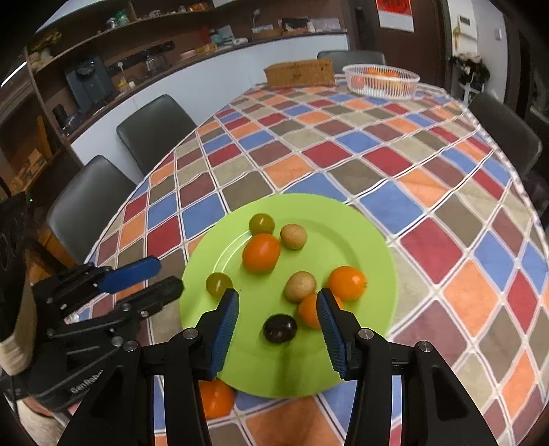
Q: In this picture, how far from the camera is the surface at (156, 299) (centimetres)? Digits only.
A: 11.9
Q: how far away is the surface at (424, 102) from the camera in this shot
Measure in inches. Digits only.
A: 17.6
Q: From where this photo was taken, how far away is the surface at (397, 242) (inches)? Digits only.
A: 8.4
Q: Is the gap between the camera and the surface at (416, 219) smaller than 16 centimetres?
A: no
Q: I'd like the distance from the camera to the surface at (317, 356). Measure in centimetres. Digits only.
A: 15.5
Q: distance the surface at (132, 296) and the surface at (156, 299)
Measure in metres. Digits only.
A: 0.017
